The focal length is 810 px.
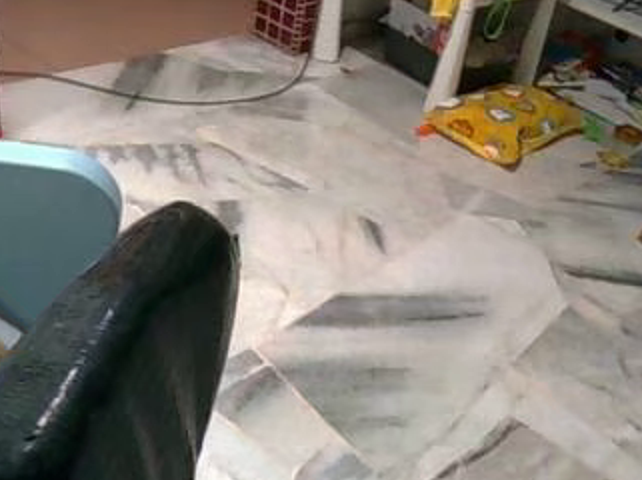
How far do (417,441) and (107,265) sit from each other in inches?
42.68

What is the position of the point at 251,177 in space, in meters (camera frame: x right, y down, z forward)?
(-0.131, -0.120, 1.590)

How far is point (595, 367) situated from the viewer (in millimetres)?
1294

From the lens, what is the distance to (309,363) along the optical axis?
1213 mm

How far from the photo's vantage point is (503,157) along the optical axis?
177.1 cm

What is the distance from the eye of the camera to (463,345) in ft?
4.246

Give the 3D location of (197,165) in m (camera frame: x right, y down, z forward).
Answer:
(-0.233, -0.143, 1.592)

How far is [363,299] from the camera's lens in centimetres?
134.9

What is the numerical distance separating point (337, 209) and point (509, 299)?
0.369m

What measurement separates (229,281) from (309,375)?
1.112 meters

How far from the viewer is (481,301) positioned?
4.565 ft

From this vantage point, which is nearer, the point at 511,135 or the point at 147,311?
the point at 147,311

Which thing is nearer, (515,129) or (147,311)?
(147,311)

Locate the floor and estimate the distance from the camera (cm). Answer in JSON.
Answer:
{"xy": [423, 355], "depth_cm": 125.9}

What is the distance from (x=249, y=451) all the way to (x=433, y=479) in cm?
24.5

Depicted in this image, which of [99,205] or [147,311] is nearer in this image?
[147,311]

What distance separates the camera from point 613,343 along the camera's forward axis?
135.3 centimetres

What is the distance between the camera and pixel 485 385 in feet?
4.019
